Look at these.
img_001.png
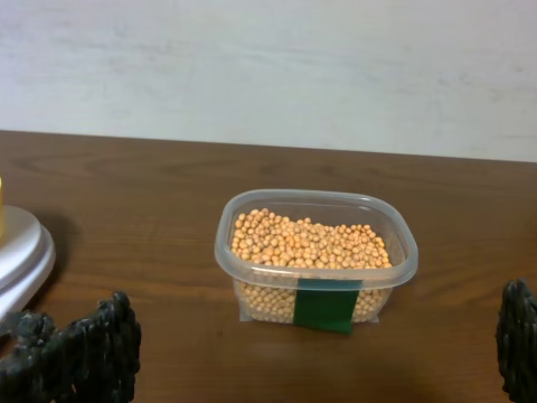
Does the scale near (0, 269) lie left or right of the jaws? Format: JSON {"answer": "left"}
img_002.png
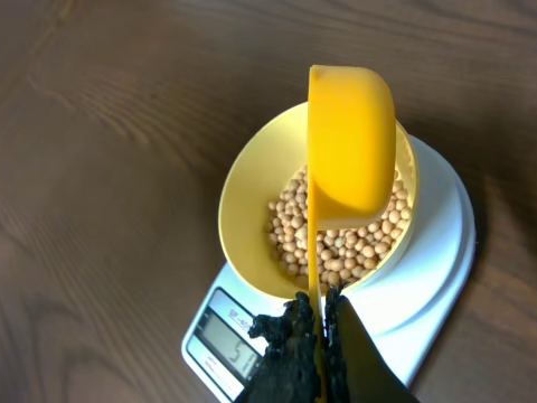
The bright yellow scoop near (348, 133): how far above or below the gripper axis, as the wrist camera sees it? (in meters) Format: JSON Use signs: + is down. {"down_m": -0.043}
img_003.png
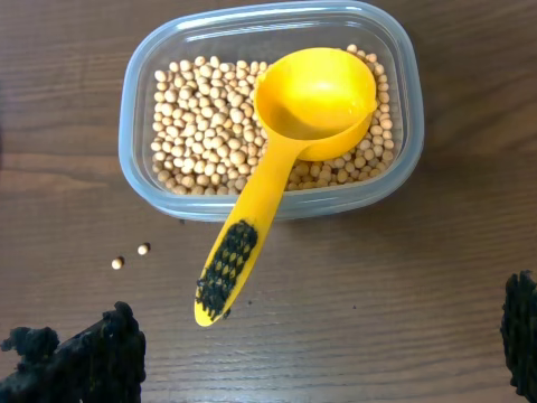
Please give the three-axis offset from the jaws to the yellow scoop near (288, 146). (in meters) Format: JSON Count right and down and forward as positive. {"right_m": -0.010, "down_m": -0.020, "forward_m": 0.106}
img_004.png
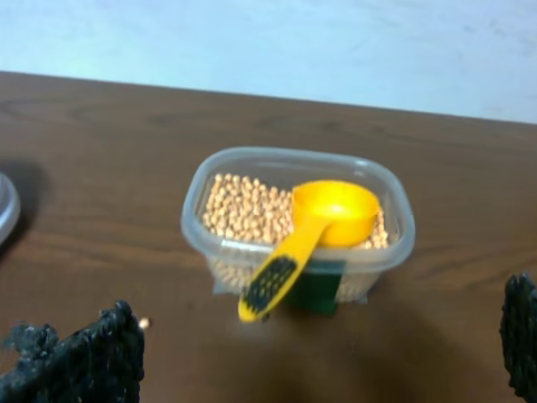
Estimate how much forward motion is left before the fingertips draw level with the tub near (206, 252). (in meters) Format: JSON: {"answer_m": 0.115}
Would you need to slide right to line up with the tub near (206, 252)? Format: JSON {"answer": false}
